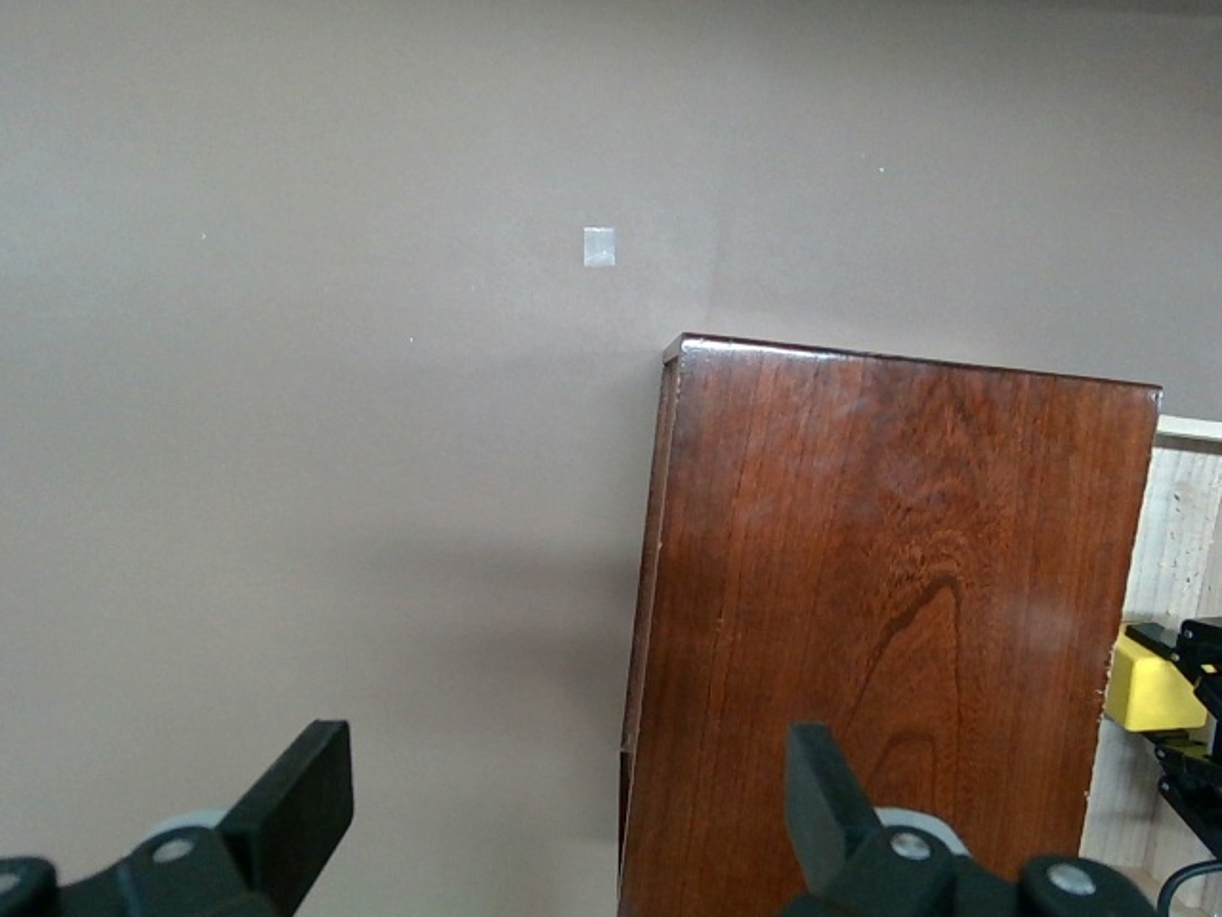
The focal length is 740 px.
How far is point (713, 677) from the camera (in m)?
0.404
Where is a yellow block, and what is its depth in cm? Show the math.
Location: (1152, 698)
Opposite edges: (1131, 730), (1171, 665)
Size in the image = sqrt((1171 - 1131)^2 + (730 - 665)^2) = 76 px
Physical size: about 4.6 cm
Depth = focal length * physical size / size in the image = 740 * 4.6 / 76 = 44.8 cm
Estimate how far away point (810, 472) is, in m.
0.392
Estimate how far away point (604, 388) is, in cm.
59.6
